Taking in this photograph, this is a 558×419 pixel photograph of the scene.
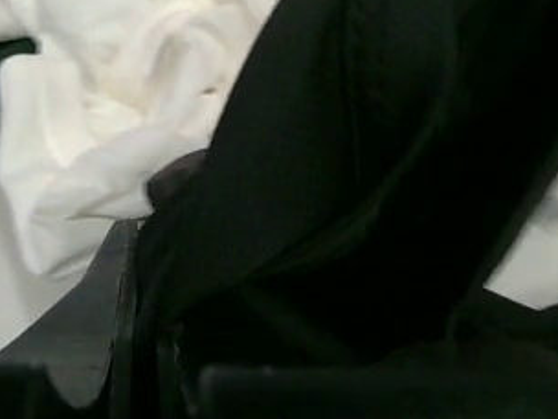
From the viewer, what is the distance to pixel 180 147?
0.344 meters

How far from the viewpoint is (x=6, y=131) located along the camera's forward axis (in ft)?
1.201

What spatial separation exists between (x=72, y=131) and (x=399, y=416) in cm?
37.2

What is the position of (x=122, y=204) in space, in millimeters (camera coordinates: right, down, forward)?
(-74, -2, 332)

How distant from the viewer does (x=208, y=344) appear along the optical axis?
8.4cm

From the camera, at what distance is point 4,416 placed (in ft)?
0.105

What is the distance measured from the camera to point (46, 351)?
79 mm

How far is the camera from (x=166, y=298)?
0.328 ft

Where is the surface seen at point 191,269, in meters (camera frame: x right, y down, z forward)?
(-0.014, 0.009, 0.111)

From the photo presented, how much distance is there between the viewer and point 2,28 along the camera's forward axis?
441 millimetres

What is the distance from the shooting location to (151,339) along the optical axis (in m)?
0.086

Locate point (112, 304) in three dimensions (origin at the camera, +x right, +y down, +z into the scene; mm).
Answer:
(-22, 13, 96)

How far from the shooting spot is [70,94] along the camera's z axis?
1.278 feet
